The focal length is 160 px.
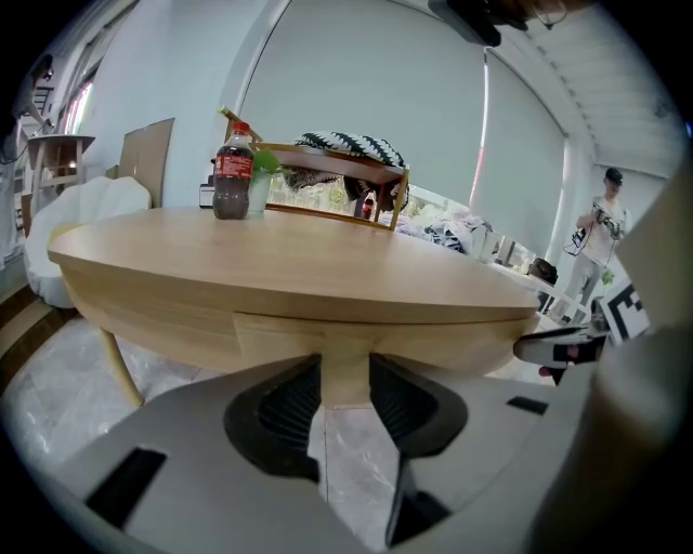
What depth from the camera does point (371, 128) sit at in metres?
0.786

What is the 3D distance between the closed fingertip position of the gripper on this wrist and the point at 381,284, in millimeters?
52

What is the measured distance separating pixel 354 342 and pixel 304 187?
0.866 m

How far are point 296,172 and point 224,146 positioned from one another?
60.4 cm

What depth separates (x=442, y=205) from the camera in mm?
1187

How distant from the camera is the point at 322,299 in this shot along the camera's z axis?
0.080 m

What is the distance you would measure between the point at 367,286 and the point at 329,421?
46.4cm

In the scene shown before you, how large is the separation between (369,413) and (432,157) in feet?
4.570

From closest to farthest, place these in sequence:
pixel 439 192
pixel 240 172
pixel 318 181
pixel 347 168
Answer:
pixel 240 172
pixel 347 168
pixel 318 181
pixel 439 192

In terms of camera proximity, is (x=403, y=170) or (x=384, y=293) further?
(x=403, y=170)

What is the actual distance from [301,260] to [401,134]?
1.189 metres

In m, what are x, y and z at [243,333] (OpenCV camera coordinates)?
(-0.058, 0.032, 0.081)

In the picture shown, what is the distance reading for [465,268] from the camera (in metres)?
0.195

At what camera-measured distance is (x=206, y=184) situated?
1.084 feet

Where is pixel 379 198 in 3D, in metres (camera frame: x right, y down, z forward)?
(0.178, -0.415, 0.800)

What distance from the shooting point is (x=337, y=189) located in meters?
1.133

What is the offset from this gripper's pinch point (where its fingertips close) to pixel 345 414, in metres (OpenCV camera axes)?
(-0.007, 0.331, 0.269)

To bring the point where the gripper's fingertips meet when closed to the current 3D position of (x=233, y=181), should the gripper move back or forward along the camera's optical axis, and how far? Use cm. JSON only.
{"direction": "forward", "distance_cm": 9.0}

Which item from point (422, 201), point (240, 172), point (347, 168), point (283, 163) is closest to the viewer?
point (240, 172)

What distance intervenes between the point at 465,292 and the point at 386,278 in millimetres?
88

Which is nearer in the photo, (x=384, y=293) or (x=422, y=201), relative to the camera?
(x=384, y=293)

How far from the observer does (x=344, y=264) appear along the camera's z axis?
0.129 meters

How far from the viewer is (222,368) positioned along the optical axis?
10.5 cm

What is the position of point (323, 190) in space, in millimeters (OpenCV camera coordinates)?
(-167, -655, 1146)

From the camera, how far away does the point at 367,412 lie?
1.274ft

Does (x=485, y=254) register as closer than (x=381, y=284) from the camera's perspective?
No

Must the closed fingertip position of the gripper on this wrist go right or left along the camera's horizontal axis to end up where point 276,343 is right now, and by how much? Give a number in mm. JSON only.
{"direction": "left", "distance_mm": 55}
